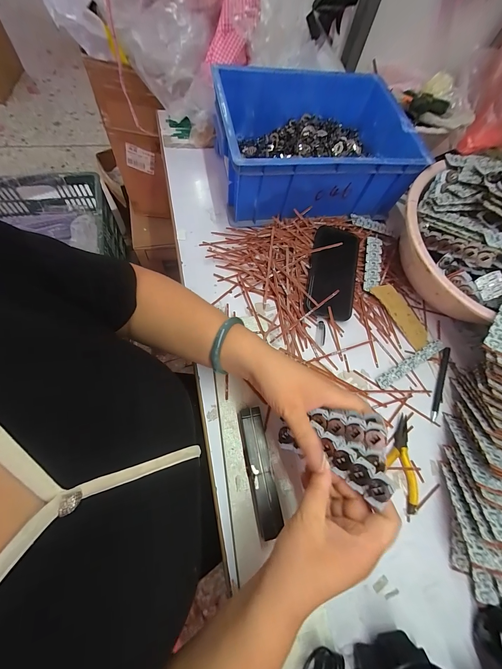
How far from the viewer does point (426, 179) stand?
1.477ft

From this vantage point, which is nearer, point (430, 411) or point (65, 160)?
point (430, 411)

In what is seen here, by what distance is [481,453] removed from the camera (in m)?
0.354

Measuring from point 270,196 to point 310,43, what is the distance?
32.3cm

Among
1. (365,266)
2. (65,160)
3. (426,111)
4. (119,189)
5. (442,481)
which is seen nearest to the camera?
(442,481)

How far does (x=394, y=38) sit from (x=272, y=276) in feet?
2.113

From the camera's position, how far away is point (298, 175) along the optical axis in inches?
16.53

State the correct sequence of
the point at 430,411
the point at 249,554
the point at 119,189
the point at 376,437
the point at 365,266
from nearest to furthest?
the point at 376,437 → the point at 249,554 → the point at 430,411 → the point at 365,266 → the point at 119,189

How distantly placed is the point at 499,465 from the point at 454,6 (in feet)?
2.913

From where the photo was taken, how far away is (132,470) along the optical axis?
192 mm

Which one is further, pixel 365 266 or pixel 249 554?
pixel 365 266

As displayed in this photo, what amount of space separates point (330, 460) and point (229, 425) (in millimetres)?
139

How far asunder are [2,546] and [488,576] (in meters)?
0.490

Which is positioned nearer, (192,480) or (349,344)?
(192,480)

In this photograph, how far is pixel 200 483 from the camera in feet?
1.180

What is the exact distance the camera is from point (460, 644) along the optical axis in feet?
0.983

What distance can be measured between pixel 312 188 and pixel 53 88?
256.8cm

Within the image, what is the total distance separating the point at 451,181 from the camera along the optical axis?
1.387ft

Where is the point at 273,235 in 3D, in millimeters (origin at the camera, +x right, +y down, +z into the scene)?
(40, -177, 471)

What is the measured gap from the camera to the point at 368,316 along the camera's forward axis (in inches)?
18.07

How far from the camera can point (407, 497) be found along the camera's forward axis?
352mm

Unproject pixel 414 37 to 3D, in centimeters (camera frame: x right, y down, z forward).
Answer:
(37.0, -67.4, 60.0)

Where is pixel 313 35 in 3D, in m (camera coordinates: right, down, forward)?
(0.116, -0.555, 0.491)
